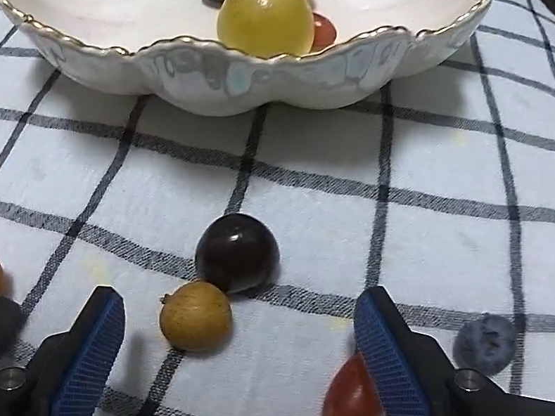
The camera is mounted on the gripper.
### If the arm on the image's right takes whichever of the two is further right, which does it take, the blueberry or the red grape tomato near (349, 395)?
the blueberry

### To move the blueberry to the centre of the picture, should it be slid right or left?
left

### Suppose I flip the picture like a mirror. Where does the smaller tan fruit near (195, 313) land relative to the red grape tomato near (349, 395): right or left?
right

